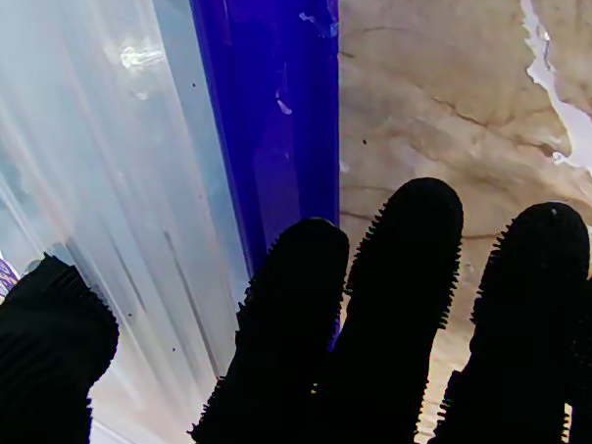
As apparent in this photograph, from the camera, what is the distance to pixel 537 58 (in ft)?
0.353

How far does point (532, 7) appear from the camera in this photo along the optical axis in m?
0.103

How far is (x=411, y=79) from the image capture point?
12.6 cm

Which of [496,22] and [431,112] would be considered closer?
[496,22]

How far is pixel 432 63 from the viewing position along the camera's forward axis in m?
0.120

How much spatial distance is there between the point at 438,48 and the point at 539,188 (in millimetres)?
40

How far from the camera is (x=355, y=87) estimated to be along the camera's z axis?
0.135 meters

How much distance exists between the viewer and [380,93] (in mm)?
132

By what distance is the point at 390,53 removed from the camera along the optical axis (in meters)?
0.124

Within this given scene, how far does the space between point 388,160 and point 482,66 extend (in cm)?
3.7

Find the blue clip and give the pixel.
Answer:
(265, 43)

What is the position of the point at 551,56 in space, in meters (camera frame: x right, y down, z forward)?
(0.049, -0.032, 0.106)

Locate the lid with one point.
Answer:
(29,94)

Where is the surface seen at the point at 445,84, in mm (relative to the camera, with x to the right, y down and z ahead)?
(33, -30, 122)

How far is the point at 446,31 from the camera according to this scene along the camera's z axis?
11.4cm
